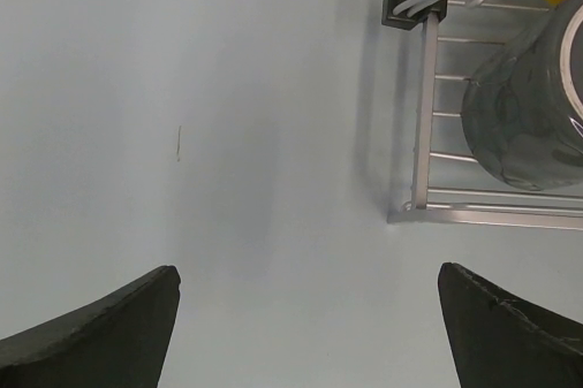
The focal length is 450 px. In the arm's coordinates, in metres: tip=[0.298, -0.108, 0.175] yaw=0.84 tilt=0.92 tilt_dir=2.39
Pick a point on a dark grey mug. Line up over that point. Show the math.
Dark grey mug: pixel (574, 105)
Spot straight below the gripper: (302, 255)
Error right in the image ≈ 0.113 m
Error up in the image ≈ 0.067 m
Image right, in the arm's axes = (cos(yaw), sin(yaw)) = (cos(0.84), sin(0.84)) = (0.667, 0.745)
Image up, in the arm's axes = (-sin(yaw), cos(yaw)) = (-0.745, 0.667)
Move = error right · image right + error up · image up = 0.113 · (0.667, 0.745) + 0.067 · (-0.745, 0.667) = (0.025, 0.129) m
Target = tip + move = (0.298, -0.108) + (0.025, 0.129) = (0.323, 0.021) m
Length of the move = √(0.025² + 0.129²) = 0.131 m
Lined up to begin with (within 0.02 m)? 0.131 ≥ 0.02, so no
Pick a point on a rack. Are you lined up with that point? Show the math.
Rack: pixel (453, 191)
Spot straight below the gripper: (302, 255)
Error right in the image ≈ 0.104 m
Error up in the image ≈ 0.044 m
Image right, in the arm's axes = (cos(yaw), sin(yaw)) = (cos(0.84), sin(0.84)) = (0.667, 0.745)
Image up, in the arm's axes = (-sin(yaw), cos(yaw)) = (-0.745, 0.667)
Move = error right · image right + error up · image up = 0.104 · (0.667, 0.745) + 0.044 · (-0.745, 0.667) = (0.037, 0.107) m
Target = tip + move = (0.298, -0.108) + (0.037, 0.107) = (0.335, -0.001) m
Length of the move = √(0.037² + 0.107²) = 0.113 m
Lined up (within 0.02 m)? 0.113 ≥ 0.02, so no
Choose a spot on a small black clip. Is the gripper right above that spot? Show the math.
Small black clip: pixel (394, 21)
Spot straight below the gripper: (302, 255)
Error right in the image ≈ 0.054 m
Error up in the image ≈ 0.140 m
Image right, in the arm's axes = (cos(yaw), sin(yaw)) = (cos(0.84), sin(0.84)) = (0.667, 0.745)
Image up, in the arm's axes = (-sin(yaw), cos(yaw)) = (-0.745, 0.667)
Move = error right · image right + error up · image up = 0.054 · (0.667, 0.745) + 0.140 · (-0.745, 0.667) = (-0.068, 0.134) m
Target = tip + move = (0.298, -0.108) + (-0.068, 0.134) = (0.230, 0.026) m
Length of the move = √((-0.068)² + 0.134²) = 0.150 m
Lined up (within 0.02 m)? 0.150 ≥ 0.02, so no
